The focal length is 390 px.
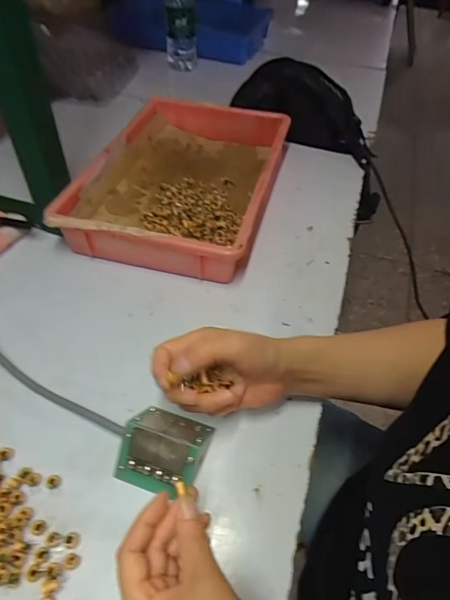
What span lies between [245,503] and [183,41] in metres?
1.003

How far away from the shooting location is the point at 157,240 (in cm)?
46.9

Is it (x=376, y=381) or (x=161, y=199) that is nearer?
(x=376, y=381)

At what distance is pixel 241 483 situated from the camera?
0.327m

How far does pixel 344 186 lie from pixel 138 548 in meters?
0.608

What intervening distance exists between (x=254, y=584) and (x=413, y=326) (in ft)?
0.926

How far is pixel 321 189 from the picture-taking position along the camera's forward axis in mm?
666

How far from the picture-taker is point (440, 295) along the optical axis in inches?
61.15

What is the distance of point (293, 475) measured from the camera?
33.4 centimetres

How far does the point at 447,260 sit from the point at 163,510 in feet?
5.821

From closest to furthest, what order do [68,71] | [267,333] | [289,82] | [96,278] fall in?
[267,333]
[96,278]
[289,82]
[68,71]

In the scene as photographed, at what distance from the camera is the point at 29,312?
1.494 ft

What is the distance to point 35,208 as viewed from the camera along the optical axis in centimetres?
54.6

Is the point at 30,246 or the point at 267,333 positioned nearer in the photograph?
the point at 267,333

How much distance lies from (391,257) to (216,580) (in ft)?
5.529

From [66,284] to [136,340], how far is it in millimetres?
131

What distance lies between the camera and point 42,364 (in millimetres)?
416

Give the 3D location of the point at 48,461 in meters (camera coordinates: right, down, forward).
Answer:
(-0.157, 0.145, 0.338)

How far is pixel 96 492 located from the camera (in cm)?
32.1

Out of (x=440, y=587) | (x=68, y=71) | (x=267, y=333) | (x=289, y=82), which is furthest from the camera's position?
(x=68, y=71)

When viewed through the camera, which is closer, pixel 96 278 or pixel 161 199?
pixel 96 278

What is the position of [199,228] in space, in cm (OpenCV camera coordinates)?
(-3.3, -9.2, 54.1)

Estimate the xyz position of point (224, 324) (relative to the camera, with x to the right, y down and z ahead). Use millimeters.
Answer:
(0, 32, 462)
